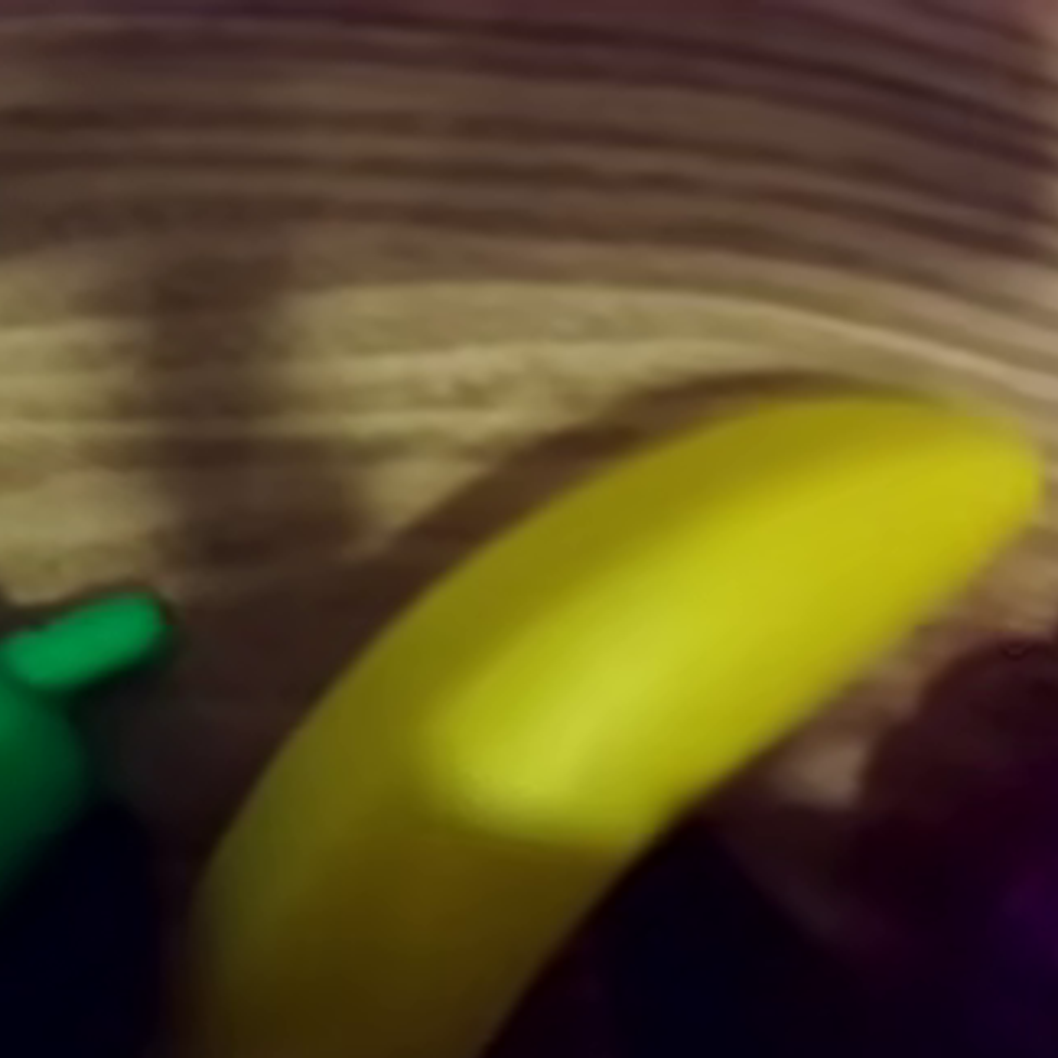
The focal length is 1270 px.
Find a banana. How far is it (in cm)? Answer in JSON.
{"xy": [649, 629], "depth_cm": 10.3}
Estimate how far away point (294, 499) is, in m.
0.135
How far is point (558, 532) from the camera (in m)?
0.112
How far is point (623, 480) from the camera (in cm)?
11.4
